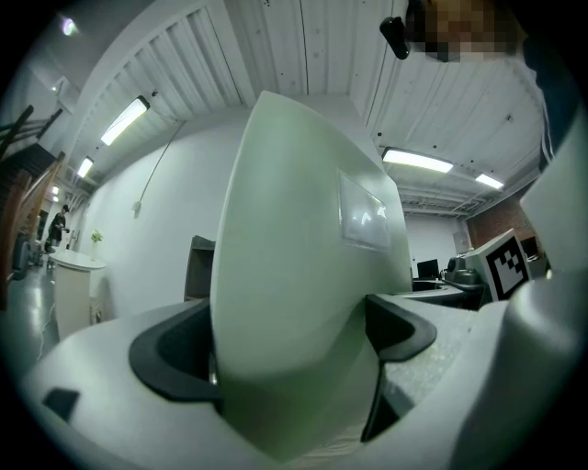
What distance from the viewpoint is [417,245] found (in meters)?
3.281

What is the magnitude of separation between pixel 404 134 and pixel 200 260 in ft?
9.002

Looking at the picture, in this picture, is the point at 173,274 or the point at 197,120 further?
the point at 197,120

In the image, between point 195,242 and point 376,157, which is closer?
point 195,242

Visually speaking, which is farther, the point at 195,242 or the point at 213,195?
the point at 213,195

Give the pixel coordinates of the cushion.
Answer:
(294,276)

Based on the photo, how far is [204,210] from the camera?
2.523ft

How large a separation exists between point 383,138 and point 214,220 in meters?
2.394

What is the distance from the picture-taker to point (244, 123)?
1.051 meters

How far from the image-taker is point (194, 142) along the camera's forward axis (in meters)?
1.063

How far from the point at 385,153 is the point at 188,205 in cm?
213.6

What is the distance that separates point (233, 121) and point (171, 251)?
1304mm

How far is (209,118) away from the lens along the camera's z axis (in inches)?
47.45

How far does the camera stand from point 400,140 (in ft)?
5.151

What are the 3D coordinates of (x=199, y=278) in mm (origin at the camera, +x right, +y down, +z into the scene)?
(-453, 217, 575)

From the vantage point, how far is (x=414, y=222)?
350.0 centimetres

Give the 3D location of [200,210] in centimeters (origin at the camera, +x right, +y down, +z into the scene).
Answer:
(-58.9, -14.5, 77.4)

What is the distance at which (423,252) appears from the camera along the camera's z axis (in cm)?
319.2
